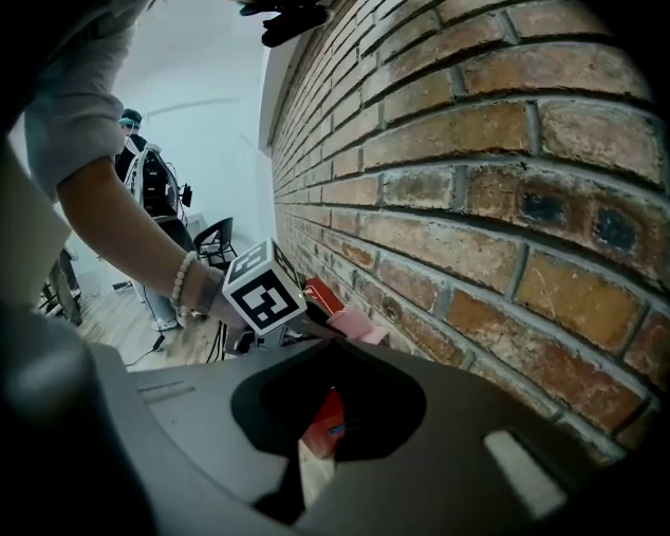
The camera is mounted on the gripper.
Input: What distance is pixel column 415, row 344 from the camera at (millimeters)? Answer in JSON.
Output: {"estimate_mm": 212}
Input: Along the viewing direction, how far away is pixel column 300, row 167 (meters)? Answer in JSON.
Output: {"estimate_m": 0.576}
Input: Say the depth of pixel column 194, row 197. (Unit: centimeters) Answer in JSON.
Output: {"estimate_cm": 142.5}
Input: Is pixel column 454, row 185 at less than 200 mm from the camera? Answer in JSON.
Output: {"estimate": true}
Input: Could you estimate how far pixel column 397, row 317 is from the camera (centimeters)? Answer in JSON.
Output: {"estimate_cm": 24.2}
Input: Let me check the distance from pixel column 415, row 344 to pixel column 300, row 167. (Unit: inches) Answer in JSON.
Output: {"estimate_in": 27.0}
